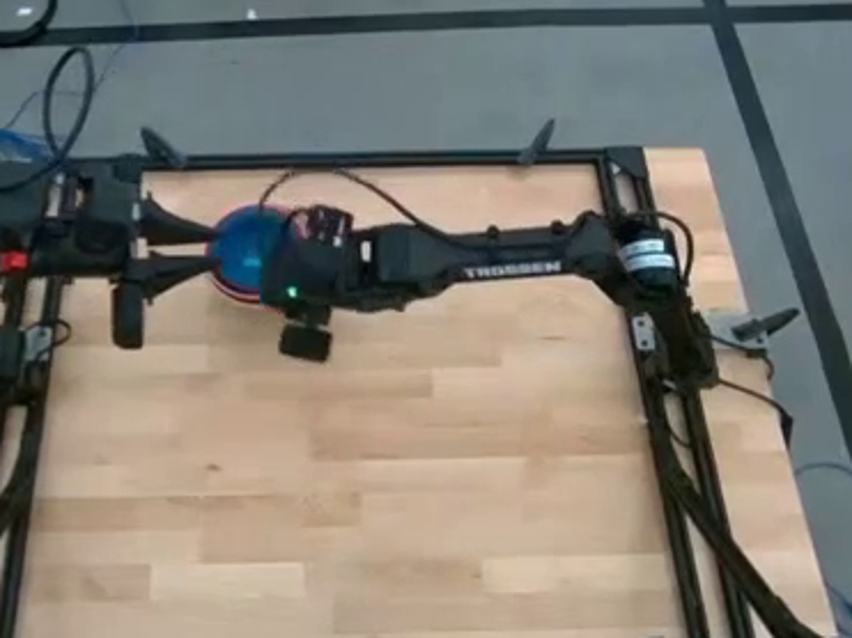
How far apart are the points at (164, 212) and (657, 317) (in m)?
0.542
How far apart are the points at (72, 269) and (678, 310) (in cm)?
62.2
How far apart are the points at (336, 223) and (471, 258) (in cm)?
21.5
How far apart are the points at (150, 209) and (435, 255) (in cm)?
27.4
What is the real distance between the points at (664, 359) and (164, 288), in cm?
61.9
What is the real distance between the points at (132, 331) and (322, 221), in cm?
30.3
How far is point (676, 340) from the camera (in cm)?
86.9
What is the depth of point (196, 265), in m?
0.681
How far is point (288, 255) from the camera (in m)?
0.735
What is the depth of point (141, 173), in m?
0.696
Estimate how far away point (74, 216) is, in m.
0.654
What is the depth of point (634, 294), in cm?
70.1
